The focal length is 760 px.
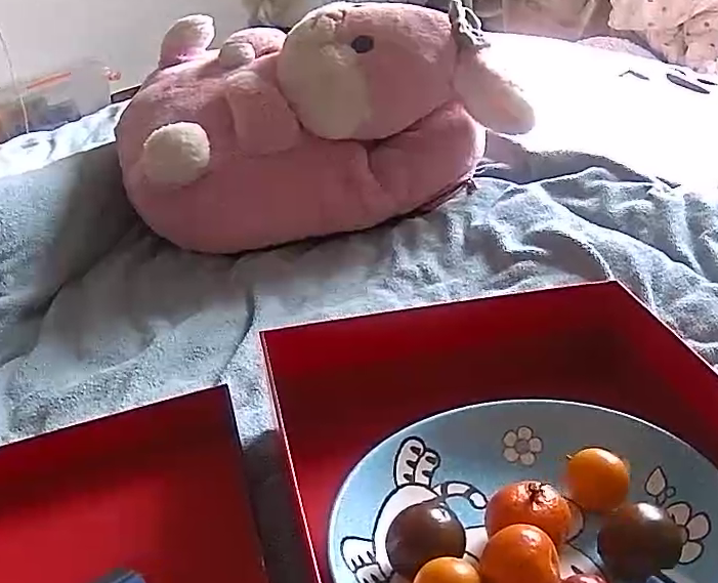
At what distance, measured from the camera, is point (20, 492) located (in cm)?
43.6

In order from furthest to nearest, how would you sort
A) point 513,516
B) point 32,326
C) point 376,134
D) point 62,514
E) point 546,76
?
point 546,76
point 376,134
point 32,326
point 62,514
point 513,516

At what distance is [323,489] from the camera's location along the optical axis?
403mm

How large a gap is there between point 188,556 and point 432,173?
18.73 inches

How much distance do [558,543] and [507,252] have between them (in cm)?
36.0

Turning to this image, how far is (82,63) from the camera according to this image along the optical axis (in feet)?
6.772

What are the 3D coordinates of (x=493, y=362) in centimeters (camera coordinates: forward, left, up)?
(47.6, -8.4, -4.4)

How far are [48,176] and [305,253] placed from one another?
27.1 centimetres

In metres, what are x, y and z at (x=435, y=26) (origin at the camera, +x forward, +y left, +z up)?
(0.702, -0.070, 0.255)

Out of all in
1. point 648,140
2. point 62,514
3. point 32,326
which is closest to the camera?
point 62,514

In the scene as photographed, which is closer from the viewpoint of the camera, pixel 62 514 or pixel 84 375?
pixel 62 514

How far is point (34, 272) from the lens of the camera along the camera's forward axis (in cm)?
67.6

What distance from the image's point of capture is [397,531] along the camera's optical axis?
33.3cm

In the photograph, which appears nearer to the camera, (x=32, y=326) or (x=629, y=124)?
(x=32, y=326)

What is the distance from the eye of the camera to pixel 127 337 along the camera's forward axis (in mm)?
617

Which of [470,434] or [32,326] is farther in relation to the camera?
[32,326]

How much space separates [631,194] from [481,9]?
198.1 centimetres

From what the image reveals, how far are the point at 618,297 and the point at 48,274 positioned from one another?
0.505 meters

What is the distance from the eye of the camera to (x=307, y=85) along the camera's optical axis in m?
0.692

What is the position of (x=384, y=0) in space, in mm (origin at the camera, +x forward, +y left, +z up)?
(2503, -78, 1001)

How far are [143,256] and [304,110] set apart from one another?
211mm

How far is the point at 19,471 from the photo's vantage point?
1.435 ft

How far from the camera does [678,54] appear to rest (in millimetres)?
2085
